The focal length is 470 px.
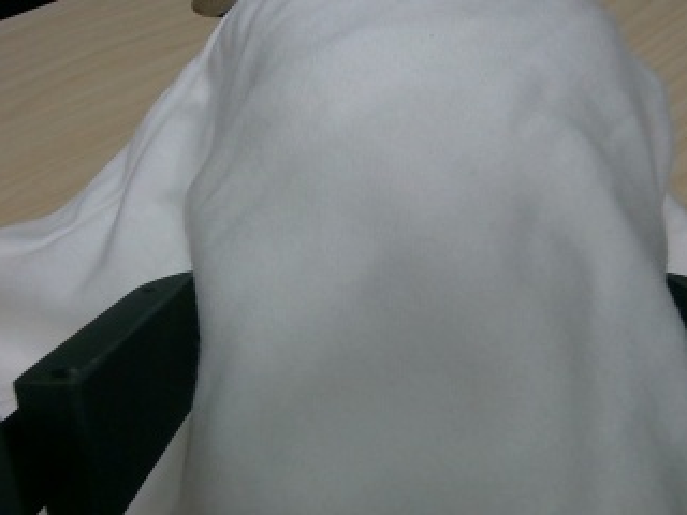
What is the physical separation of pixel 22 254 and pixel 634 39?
27.1 centimetres

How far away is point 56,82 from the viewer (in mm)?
253

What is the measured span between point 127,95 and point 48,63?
0.069 metres

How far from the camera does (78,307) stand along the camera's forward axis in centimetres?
14.1

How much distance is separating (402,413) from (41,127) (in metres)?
0.243

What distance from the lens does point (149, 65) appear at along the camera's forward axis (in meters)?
0.251

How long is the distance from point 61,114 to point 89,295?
0.136 m

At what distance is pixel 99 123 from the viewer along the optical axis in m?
0.225

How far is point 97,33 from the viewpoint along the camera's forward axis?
0.281 m

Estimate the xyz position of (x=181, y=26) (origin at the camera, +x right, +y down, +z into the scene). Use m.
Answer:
(-0.092, -0.132, 0.273)

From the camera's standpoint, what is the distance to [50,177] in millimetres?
206

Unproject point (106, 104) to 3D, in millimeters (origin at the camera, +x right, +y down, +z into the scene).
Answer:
(-114, -74, 234)

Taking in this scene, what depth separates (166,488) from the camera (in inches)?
3.97

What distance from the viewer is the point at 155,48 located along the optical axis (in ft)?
0.858

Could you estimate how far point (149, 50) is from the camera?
0.260 m

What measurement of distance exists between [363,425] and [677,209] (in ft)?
0.459

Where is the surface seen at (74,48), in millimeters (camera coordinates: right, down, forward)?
(-151, -118, 273)
